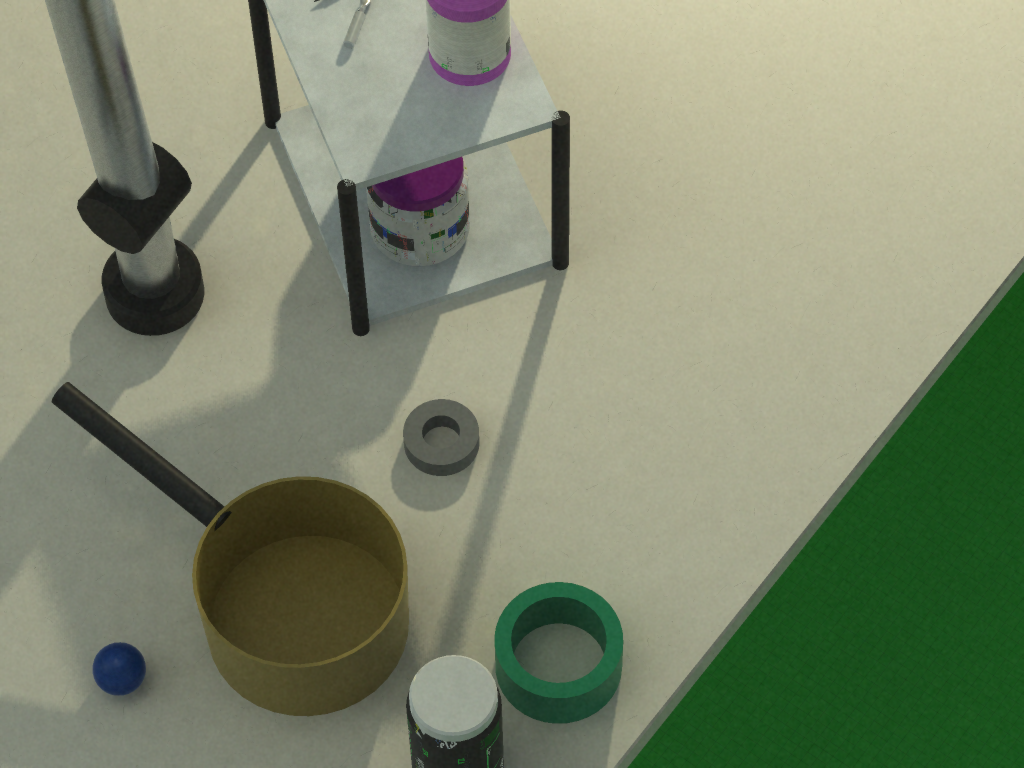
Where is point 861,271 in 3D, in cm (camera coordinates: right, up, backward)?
(30.4, 9.8, -267.0)

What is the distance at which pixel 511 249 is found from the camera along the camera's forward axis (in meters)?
2.675

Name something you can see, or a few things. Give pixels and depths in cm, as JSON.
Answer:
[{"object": "jar", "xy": [455, 715], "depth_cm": 229.8}]

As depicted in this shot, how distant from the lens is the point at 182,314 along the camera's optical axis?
8.627ft

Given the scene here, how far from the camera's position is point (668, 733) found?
3186 millimetres

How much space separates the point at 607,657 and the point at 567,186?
0.408 m

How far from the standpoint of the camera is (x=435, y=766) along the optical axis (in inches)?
92.16

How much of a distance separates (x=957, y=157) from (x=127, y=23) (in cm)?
76.6

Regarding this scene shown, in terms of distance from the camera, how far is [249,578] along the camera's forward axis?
2.518 meters

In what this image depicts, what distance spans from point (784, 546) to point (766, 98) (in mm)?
456

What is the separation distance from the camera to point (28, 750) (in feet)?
8.025

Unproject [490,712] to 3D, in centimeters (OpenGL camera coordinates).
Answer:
(-1.6, -24.6, -229.9)

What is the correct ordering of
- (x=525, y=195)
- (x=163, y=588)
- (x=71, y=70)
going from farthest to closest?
(x=525, y=195) → (x=163, y=588) → (x=71, y=70)

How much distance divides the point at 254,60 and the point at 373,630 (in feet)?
1.946

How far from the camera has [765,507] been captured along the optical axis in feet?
8.369

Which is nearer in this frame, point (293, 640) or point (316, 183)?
point (293, 640)

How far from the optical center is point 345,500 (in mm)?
2475

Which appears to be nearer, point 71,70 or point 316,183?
point 71,70
